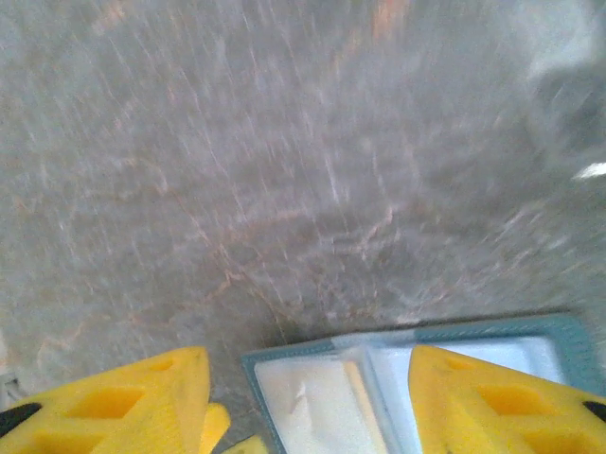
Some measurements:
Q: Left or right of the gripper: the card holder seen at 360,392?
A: Right.
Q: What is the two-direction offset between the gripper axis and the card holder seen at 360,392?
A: Right 2.5 centimeters and down 7.5 centimeters.
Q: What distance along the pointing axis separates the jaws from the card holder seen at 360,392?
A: Around 5.3 centimeters.
